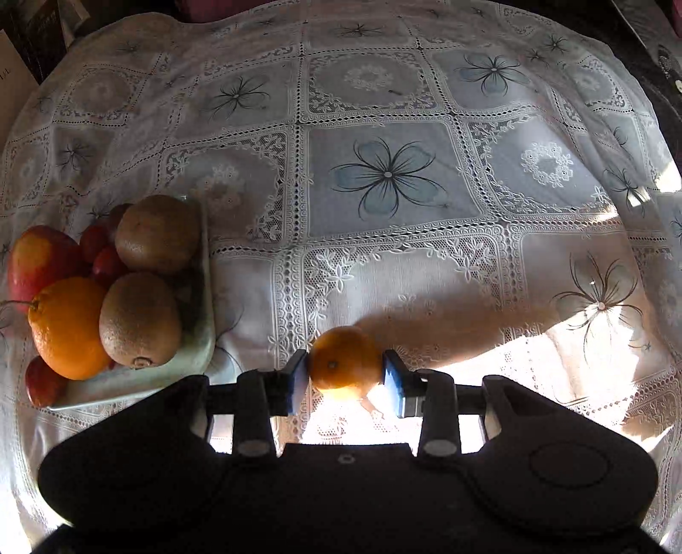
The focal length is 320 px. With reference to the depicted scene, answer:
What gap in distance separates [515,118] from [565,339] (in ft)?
0.636

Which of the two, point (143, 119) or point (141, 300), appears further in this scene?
point (143, 119)

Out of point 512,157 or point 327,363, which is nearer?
point 327,363

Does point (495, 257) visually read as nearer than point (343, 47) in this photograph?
Yes

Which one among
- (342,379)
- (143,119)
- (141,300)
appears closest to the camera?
(342,379)

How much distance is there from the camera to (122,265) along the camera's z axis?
0.169 metres

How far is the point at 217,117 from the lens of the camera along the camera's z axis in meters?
0.260

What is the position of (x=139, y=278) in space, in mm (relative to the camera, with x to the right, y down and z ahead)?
(-120, -2, 154)

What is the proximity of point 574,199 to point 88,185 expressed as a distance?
1.561ft

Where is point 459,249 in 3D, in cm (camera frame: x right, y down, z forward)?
(6.4, -1.9, 17.6)

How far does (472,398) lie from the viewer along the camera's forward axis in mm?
86

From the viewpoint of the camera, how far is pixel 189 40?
372mm

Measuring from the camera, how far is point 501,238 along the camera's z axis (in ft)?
0.580

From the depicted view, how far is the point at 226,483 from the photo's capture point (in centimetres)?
4.6

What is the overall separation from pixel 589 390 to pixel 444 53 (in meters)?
0.342

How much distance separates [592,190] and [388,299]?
0.629 ft

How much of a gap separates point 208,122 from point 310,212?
159 millimetres

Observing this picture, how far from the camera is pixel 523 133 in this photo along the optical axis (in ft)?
0.722

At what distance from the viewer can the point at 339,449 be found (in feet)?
0.194

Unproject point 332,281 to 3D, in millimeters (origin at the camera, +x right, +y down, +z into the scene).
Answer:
(-9, 0, 177)

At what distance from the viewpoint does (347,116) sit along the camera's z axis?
244 mm

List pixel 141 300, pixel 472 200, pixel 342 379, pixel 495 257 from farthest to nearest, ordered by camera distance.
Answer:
pixel 472 200
pixel 495 257
pixel 141 300
pixel 342 379

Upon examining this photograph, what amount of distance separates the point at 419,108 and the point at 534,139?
10.4 cm
